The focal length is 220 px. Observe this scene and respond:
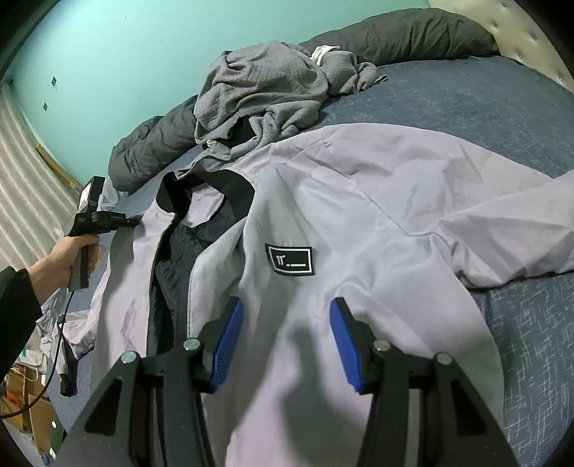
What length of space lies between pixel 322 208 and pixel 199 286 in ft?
0.453

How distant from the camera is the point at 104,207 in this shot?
91.8cm

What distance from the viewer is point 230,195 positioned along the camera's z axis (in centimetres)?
29.9

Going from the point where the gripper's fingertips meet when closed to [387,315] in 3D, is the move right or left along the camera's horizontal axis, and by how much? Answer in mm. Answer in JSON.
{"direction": "right", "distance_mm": 65}

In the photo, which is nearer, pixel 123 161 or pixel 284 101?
pixel 284 101

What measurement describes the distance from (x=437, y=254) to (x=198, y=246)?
0.789 ft

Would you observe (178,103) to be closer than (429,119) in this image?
No

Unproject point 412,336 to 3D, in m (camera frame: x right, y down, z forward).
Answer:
(0.077, 0.056, 0.110)

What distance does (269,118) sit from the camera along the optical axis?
1.219 feet

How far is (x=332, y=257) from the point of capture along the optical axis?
182mm

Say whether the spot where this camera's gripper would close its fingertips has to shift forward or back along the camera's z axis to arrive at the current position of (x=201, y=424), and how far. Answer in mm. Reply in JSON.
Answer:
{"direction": "back", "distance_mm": 86}

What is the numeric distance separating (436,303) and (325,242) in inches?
4.28

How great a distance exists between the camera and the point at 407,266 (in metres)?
0.132

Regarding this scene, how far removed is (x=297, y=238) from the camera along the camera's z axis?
0.635 ft

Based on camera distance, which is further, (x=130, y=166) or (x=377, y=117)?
(x=130, y=166)

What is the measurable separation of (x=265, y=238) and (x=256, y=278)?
0.118ft

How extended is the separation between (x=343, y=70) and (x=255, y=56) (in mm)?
216

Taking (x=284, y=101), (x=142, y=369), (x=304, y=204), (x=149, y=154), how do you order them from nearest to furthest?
(x=142, y=369), (x=304, y=204), (x=284, y=101), (x=149, y=154)

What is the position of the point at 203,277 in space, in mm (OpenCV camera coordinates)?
(-52, 21, 132)

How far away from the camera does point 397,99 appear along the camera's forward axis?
1.072 feet

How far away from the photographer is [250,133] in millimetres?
380

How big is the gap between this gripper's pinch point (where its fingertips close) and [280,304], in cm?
3.4

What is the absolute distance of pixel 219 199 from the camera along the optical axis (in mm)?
326

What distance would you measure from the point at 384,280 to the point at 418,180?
0.099 meters

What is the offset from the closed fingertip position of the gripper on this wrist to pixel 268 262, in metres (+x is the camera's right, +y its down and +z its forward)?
(-0.014, -0.023, 0.039)

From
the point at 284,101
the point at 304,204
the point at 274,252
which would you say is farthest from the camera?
the point at 284,101

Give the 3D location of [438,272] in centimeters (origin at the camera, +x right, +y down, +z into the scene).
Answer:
(9.8, 1.8, 11.5)
